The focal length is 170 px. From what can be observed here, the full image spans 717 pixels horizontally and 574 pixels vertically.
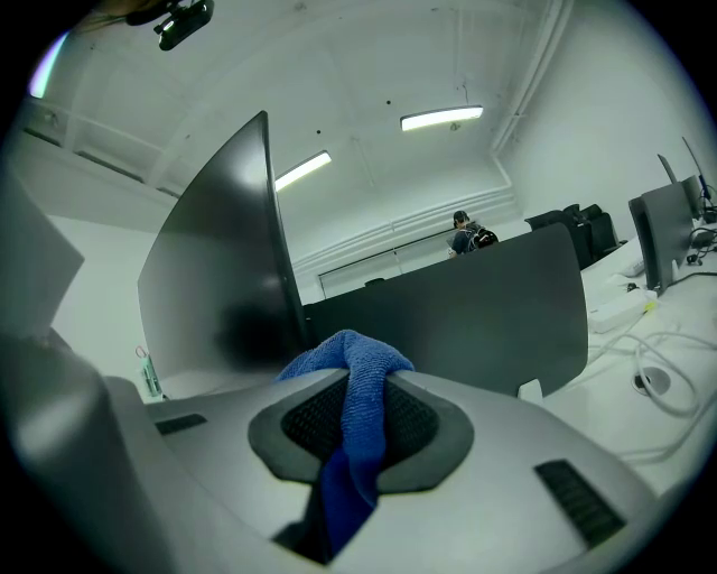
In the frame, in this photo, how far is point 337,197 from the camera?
316.0cm

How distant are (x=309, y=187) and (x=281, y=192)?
53.6cm

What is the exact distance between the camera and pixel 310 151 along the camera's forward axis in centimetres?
218.5

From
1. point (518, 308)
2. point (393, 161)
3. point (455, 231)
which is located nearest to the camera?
point (518, 308)

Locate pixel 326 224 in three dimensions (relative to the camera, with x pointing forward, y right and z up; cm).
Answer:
(326.5, -75.2, 124.8)

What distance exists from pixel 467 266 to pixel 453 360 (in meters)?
0.115

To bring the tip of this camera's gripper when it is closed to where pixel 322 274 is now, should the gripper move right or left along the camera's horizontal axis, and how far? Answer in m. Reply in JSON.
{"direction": "left", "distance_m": 0.932}

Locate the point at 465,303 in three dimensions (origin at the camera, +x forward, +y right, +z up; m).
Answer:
(0.180, 0.119, -0.020)

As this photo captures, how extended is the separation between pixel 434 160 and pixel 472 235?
2.063 meters

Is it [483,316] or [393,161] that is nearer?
[483,316]

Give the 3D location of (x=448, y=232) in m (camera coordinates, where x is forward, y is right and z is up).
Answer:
(3.078, 1.685, 1.071)

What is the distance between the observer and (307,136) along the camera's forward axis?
1906 mm

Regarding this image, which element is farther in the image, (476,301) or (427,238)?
(427,238)

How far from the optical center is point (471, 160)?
2454 millimetres

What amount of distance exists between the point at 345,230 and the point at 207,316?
10.681ft

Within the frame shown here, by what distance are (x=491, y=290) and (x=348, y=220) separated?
3267 millimetres

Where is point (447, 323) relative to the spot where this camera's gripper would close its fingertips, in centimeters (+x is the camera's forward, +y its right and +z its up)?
(8.0, 10.6, 0.9)

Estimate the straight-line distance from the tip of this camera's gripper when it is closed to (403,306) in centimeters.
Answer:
11.3

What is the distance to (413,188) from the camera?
279.6 centimetres

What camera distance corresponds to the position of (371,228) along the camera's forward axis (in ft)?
9.143

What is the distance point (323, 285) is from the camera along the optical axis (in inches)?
147.83

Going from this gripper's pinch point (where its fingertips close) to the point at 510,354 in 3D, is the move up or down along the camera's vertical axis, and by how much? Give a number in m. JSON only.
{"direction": "down", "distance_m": 0.032}

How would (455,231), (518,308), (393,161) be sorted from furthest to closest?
(455,231) > (393,161) > (518,308)

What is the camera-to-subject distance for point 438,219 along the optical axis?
9.044 feet

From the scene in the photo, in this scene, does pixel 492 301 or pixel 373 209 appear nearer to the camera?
pixel 492 301

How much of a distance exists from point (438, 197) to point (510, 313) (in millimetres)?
3236

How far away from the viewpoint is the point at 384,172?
9.363ft
